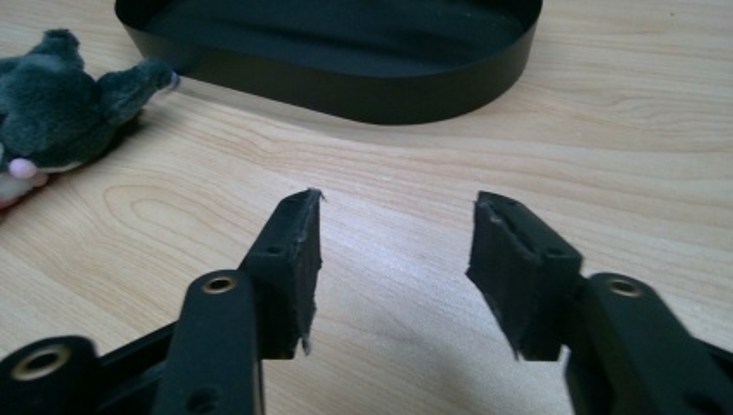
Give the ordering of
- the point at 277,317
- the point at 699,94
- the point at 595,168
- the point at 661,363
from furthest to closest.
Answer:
the point at 699,94, the point at 595,168, the point at 277,317, the point at 661,363

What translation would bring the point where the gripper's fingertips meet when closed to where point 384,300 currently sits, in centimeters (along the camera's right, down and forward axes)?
(-0.2, 2.8, 3.0)

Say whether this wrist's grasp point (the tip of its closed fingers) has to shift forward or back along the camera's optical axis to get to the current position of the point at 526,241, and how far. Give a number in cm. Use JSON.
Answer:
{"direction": "back", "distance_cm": 3.6}

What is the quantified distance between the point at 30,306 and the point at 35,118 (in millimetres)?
88

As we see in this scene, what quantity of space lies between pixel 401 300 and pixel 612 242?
0.086 m

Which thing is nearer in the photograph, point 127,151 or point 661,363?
point 661,363

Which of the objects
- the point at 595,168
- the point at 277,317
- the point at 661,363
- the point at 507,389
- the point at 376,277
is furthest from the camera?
the point at 595,168

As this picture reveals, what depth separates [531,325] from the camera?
0.075m

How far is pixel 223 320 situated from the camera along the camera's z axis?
60 mm

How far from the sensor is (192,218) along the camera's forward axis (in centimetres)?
17.6

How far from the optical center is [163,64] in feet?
0.680

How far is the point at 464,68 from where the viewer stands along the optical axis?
0.575 ft

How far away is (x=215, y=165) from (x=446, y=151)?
119 mm

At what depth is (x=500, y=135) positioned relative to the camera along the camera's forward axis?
0.613 ft

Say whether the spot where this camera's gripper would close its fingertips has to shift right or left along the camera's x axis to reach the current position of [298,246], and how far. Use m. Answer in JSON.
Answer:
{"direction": "left", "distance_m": 0.023}

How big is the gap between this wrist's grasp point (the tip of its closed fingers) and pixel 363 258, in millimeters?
45

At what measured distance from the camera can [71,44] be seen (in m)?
0.225

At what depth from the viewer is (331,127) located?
8.04 inches

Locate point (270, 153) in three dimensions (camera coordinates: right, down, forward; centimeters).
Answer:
(-5.0, -2.8, 19.7)

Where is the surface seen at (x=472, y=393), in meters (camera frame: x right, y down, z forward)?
(0.034, 0.060, 0.120)

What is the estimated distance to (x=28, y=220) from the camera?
0.613ft

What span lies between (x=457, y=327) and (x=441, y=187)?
0.211 ft

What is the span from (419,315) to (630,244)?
87 millimetres

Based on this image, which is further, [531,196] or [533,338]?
[531,196]

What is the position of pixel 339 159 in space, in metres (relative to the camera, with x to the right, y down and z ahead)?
(-0.013, -0.024, 0.189)

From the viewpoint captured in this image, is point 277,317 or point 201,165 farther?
point 201,165

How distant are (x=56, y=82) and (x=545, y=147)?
0.785ft
